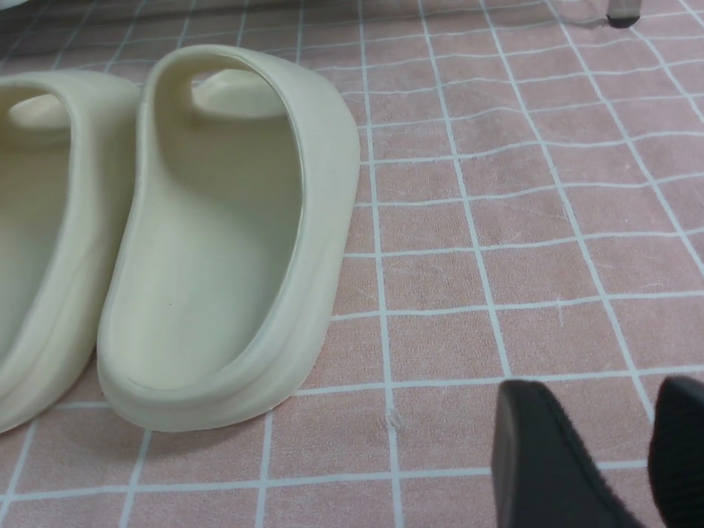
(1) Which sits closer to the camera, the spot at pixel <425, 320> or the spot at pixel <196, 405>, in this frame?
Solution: the spot at pixel <196, 405>
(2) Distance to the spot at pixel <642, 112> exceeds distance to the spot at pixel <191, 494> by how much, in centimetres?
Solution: 14.8 centimetres
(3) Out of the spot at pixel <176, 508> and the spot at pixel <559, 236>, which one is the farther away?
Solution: the spot at pixel <559, 236>
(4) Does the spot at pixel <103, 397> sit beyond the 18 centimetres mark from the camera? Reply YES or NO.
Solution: YES
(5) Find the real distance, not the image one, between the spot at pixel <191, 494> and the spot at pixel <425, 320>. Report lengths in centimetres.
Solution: 12.1 centimetres
